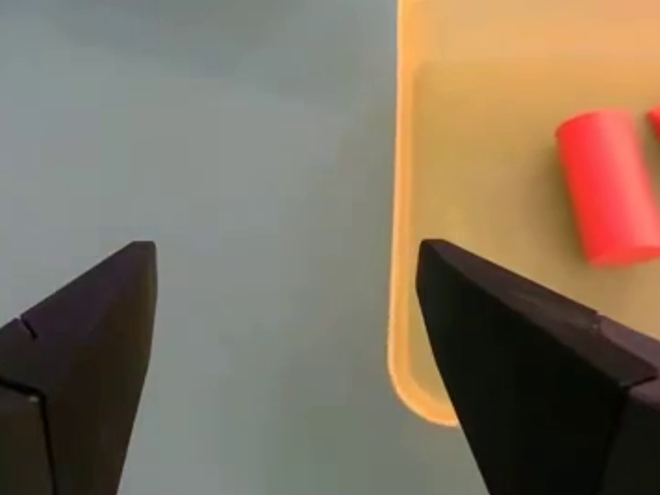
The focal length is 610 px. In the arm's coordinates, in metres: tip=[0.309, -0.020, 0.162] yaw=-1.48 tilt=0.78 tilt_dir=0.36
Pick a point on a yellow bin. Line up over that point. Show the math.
Yellow bin: at (555, 34)
Where the gripper would land: (369, 361)
Error right in the picture ≈ 0.100 m
Error up in the picture ≈ 0.148 m
Picture right, in the arm's axes = (cos(yaw), sin(yaw)) = (cos(-1.48), sin(-1.48)) = (0.091, -0.996)
Picture up, in the arm's axes = (-sin(yaw), cos(yaw)) = (0.996, 0.091)
Move = error right × picture right + error up × picture up = 0.100 × (0.091, -0.996) + 0.148 × (0.996, 0.091) = (0.157, -0.086) m
Target = tip + move = (0.309, -0.020) + (0.157, -0.086) = (0.466, -0.106) m
Length of the move = √(0.157² + (-0.086)²) = 0.179 m
Lined up already (within 0.02 m)? 0.179 ≥ 0.02, so no
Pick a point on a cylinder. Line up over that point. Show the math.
Cylinder: at (612, 201)
Where the gripper would land: (369, 361)
Error right in the picture ≈ 0.104 m
Error up in the picture ≈ 0.059 m
Picture right, in the arm's axes = (cos(yaw), sin(yaw)) = (cos(-1.48), sin(-1.48)) = (0.091, -0.996)
Picture up, in the arm's axes = (-sin(yaw), cos(yaw)) = (0.996, 0.091)
Move = error right × picture right + error up × picture up = 0.104 × (0.091, -0.996) + 0.059 × (0.996, 0.091) = (0.068, -0.098) m
Target = tip + move = (0.309, -0.020) + (0.068, -0.098) = (0.377, -0.118) m
Length of the move = √(0.068² + (-0.098)²) = 0.119 m
Lined up already (within 0.02 m)? 0.119 ≥ 0.02, so no
